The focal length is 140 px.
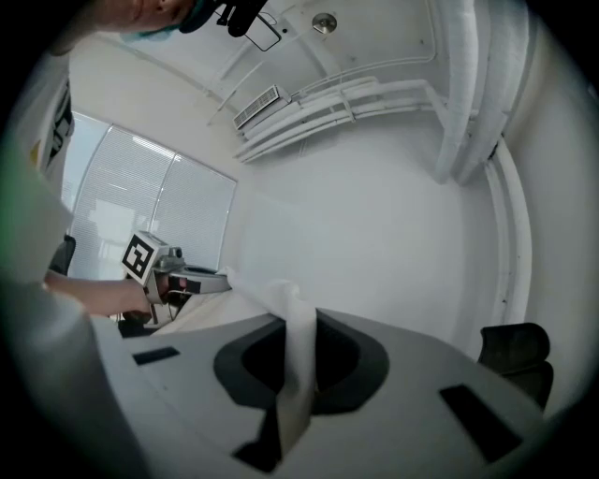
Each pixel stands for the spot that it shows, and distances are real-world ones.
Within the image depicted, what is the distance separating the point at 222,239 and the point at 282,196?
123.8cm

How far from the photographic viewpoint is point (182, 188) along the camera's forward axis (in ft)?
5.31

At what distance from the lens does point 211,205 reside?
200.6cm

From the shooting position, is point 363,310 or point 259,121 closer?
point 363,310

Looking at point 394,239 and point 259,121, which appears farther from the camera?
point 259,121

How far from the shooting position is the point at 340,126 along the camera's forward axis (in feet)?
5.39

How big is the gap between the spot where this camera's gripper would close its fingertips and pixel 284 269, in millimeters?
1630

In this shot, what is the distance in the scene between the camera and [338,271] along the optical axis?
1319 mm

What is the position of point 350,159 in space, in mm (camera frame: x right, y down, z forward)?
(550, -897, 1474)

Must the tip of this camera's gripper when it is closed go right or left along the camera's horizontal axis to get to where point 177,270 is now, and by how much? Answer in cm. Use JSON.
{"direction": "left", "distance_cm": 19.7}

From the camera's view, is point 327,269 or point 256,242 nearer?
point 327,269

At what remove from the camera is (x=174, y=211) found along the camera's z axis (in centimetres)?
156.1

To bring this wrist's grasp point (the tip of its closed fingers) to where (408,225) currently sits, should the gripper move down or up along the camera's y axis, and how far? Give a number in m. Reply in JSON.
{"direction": "up", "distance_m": 0.146}

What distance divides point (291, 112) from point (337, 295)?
2.11 m

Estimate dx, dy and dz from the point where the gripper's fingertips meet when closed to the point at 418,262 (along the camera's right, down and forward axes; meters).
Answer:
(0.942, 0.154, 0.839)

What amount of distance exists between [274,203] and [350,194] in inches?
43.59

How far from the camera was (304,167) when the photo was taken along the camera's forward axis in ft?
6.05

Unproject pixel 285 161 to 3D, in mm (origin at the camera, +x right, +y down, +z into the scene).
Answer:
(-274, -1215, 2108)

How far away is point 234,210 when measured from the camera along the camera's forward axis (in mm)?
2312

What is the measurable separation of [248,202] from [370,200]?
2.04 meters

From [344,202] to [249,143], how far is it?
1.72 meters

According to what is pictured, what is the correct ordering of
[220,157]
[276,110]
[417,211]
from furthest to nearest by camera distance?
1. [220,157]
2. [276,110]
3. [417,211]

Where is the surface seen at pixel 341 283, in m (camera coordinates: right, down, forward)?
(0.362, 0.447, 1.278)

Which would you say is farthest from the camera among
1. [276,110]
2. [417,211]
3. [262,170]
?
[262,170]

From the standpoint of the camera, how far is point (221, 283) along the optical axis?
20.7cm

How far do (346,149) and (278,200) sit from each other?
1142 millimetres

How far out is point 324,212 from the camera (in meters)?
1.53
